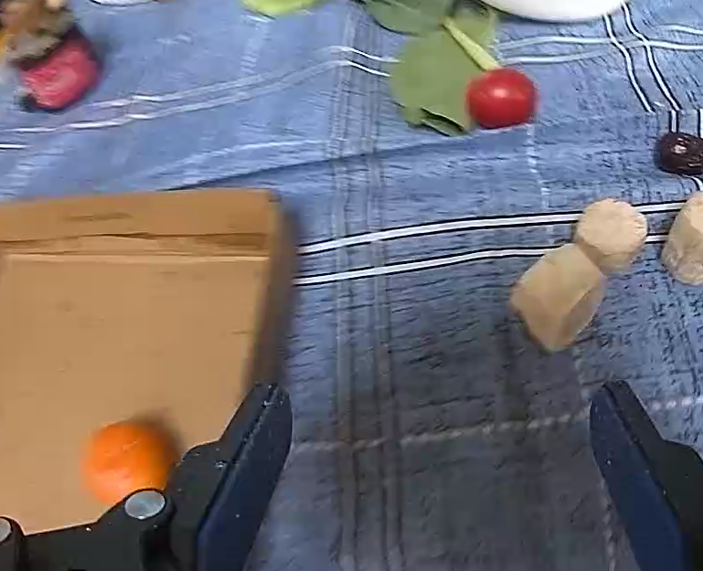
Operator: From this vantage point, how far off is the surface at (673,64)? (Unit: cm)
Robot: About 25.4 cm.
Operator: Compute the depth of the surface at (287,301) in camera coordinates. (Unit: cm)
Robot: About 22.1 cm.
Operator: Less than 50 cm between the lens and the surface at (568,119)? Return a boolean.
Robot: True
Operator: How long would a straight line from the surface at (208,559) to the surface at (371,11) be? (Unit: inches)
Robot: About 12.8 in.
